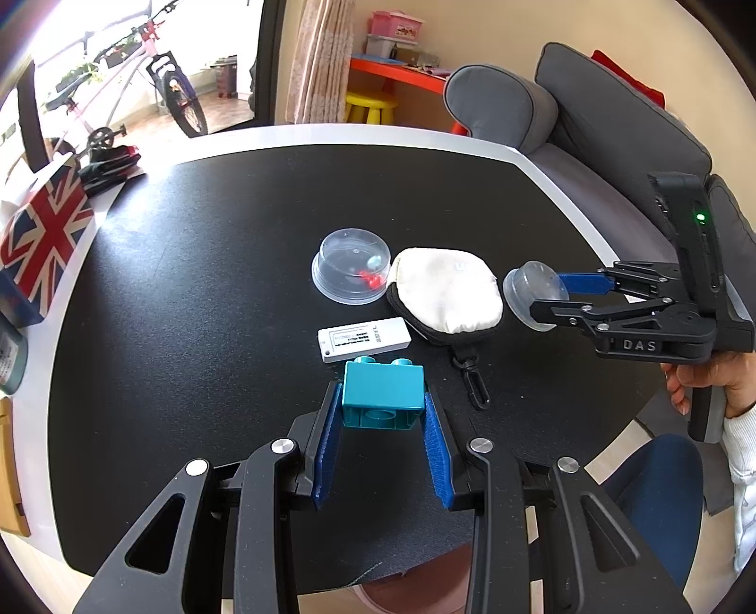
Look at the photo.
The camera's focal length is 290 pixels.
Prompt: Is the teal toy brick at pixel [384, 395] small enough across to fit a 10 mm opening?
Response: Nope

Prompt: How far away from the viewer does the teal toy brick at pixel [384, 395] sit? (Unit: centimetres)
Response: Roughly 10.6 cm from the viewpoint.

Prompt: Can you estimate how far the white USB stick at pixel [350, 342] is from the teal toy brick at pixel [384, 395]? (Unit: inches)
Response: Around 2.9 in.

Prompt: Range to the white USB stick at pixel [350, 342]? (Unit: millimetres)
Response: Depth: 176 mm.

